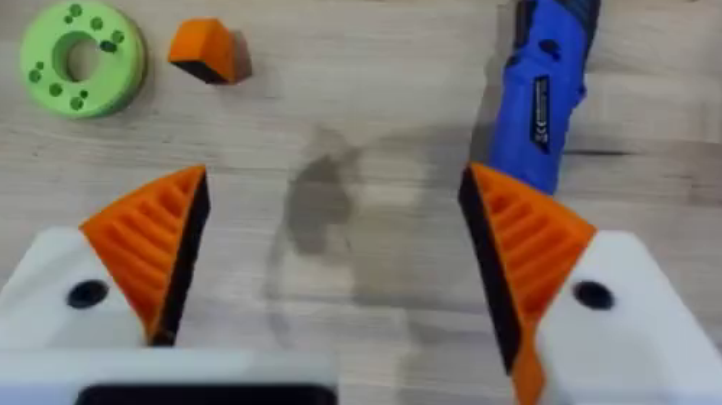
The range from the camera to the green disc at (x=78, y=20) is 39.0 centimetres.
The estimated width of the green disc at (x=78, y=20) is 9.0 centimetres.
